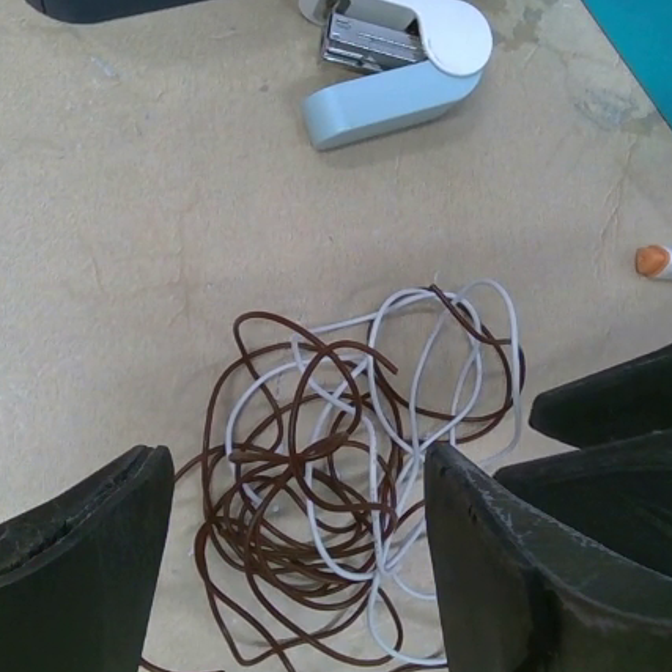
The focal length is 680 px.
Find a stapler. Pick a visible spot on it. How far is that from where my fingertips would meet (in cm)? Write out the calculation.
Where the fingertips would meet: at (295, 461), depth ≈ 14.8 cm
Stapler: at (406, 33), depth ≈ 22.9 cm
Ahead = object depth - fingertip depth = 22.9 - 14.8 = 8.1 cm
Right of the fingertips ≈ 3.3 cm
Down from the fingertips ≈ -13.1 cm
Total distance = √(ahead² + right² + down²) = √(8.1² + 3.3² + (-13.1)²) = 15.8 cm
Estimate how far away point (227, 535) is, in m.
0.224
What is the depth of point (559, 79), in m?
0.269
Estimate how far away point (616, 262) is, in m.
0.273
